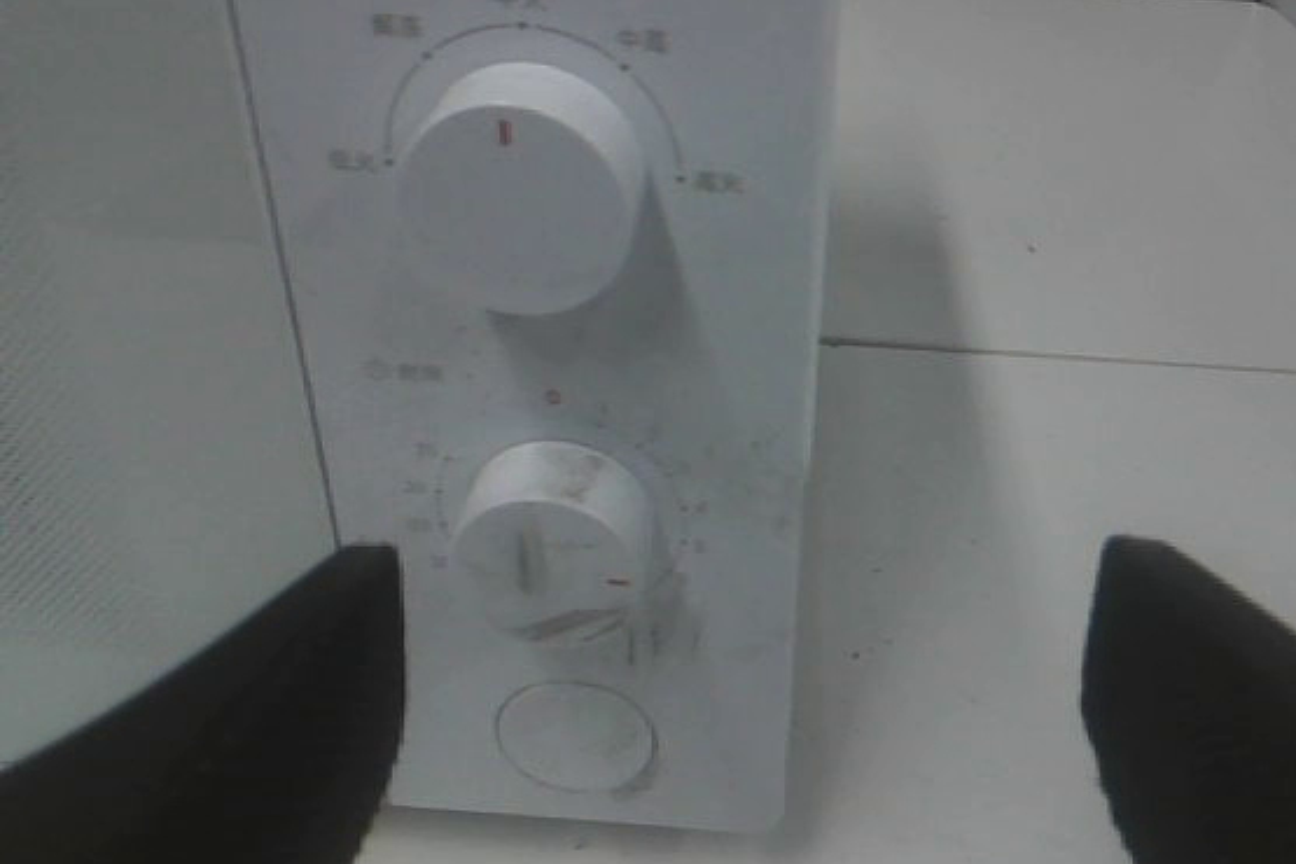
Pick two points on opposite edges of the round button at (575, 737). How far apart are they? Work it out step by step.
True size ≈ 3.5 cm
Edge pixels: (498, 737), (652, 737)
Apparent size = 652 − 498 = 154 px
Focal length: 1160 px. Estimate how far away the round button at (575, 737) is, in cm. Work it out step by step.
Depth = focal length × true size / apparent size = 1160 × 3.5 / 154 = 26.4 cm
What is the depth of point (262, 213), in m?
0.201
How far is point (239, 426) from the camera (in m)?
0.225
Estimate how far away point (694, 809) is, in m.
0.272
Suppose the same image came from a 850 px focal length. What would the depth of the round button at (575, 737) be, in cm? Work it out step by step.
Depth = focal length × true size / apparent size = 850 × 3.5 / 154 = 19.3 cm
